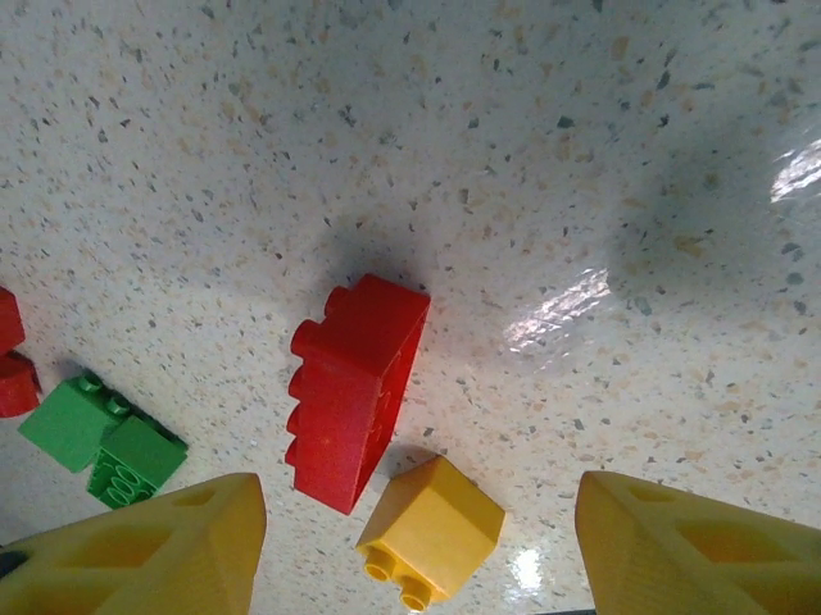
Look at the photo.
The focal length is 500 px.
<question>With respect to the picture, does the small yellow brick located at [431, 531] head down or up to reach the red brick located at [354, 397]? Answer in JSON.</question>
<answer>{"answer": "up"}</answer>
<question>If the gripper wants to steer clear of the red brick located at [354, 397], which way should it move laterally? Answer in JSON.</question>
<answer>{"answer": "right"}</answer>
<question>Would 8 cm of travel straight ahead put the fingertips short of the small yellow brick located at [431, 531]? Answer in JSON.</question>
<answer>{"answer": false}</answer>
